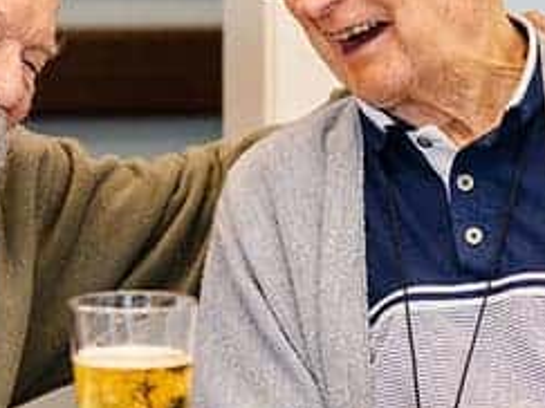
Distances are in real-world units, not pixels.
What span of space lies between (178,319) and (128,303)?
0.14 ft

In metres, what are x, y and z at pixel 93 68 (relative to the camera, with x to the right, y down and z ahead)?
(-0.31, -0.23, 3.97)

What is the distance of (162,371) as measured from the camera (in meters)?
1.79

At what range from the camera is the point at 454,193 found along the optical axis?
2.27 meters

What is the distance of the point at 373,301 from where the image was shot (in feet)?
7.42

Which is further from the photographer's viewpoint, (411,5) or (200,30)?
(200,30)

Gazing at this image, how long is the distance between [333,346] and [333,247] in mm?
98

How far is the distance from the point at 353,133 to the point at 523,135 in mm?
168

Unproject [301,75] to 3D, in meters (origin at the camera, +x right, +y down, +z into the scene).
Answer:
(0.03, -0.15, 2.76)

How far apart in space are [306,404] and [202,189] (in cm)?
48

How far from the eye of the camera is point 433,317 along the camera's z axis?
2.23 m

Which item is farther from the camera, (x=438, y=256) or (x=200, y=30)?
(x=200, y=30)

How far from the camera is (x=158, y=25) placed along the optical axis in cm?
409

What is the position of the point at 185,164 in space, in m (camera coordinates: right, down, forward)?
(-0.10, -0.05, 2.67)

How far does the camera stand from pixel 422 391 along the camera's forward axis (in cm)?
222

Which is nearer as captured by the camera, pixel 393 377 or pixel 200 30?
pixel 393 377

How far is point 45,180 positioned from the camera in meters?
2.60

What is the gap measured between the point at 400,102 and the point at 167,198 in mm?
422

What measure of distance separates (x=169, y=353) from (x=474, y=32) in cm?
64

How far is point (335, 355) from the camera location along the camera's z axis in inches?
87.8

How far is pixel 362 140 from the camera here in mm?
2337
